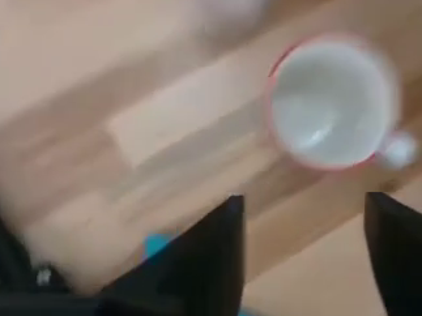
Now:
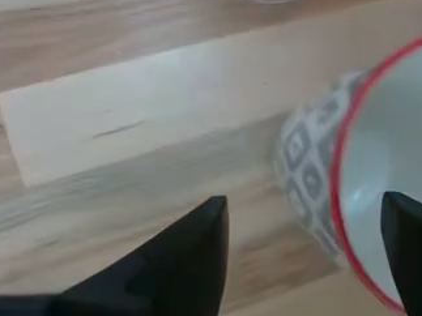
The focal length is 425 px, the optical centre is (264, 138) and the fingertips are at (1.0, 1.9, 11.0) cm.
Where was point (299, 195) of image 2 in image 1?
[281, 140]
